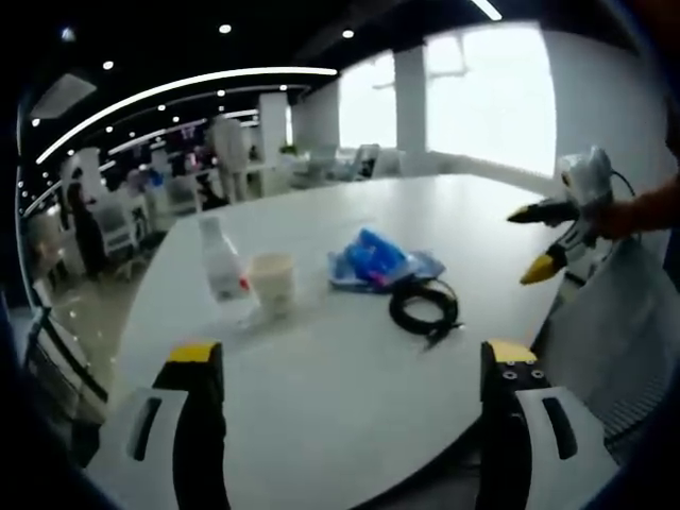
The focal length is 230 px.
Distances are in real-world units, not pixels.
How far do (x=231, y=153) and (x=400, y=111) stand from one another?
2.398m

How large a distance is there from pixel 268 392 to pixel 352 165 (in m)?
2.835

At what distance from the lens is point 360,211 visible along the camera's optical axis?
2.625ft

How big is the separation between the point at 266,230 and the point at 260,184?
8.607 ft

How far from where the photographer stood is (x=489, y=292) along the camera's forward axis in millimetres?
359

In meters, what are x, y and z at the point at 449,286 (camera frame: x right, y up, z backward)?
(0.188, -0.065, -0.389)

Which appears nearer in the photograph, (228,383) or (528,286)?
(228,383)

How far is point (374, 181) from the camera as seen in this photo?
135.4 cm

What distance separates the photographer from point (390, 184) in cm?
126.7

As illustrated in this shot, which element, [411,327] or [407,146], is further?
[407,146]

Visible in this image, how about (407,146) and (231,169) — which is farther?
(407,146)

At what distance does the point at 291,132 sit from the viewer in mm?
5562

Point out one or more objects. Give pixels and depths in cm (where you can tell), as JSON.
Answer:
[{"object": "white table", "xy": [319, 394], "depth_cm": 21.6}, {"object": "clear water bottle", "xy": [222, 261]}, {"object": "cream paper cup", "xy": [272, 283], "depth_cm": 30.1}, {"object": "coiled black cable", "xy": [426, 307]}, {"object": "blue plastic packet", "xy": [378, 261], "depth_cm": 40.6}]

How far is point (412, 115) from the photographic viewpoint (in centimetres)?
267.3

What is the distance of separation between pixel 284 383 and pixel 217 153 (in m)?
2.723

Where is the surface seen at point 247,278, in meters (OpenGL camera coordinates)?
(-0.143, -0.039, -0.291)

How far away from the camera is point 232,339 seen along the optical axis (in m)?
0.286

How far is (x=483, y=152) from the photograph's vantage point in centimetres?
204.3
